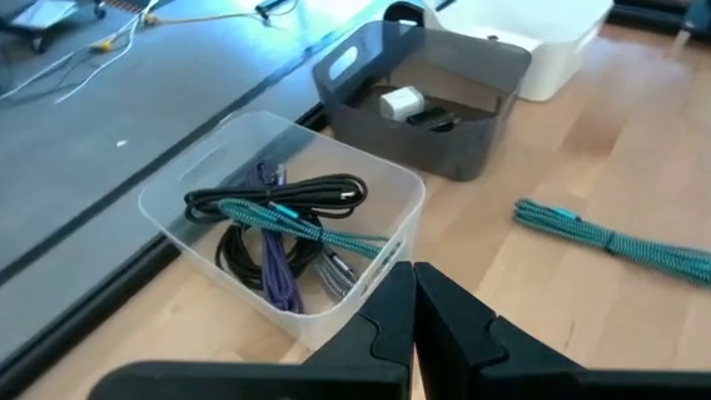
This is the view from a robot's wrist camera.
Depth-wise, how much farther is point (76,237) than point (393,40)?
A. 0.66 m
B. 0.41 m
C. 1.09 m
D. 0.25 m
C. 1.09 m

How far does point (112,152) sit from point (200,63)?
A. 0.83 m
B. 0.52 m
A. 0.83 m

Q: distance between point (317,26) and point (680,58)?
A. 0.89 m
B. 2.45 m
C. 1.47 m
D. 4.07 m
B. 2.45 m

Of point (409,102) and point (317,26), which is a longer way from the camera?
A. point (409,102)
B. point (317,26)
B. point (317,26)

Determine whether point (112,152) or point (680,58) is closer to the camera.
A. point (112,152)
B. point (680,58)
B. point (680,58)

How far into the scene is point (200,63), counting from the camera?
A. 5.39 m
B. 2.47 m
B. 2.47 m

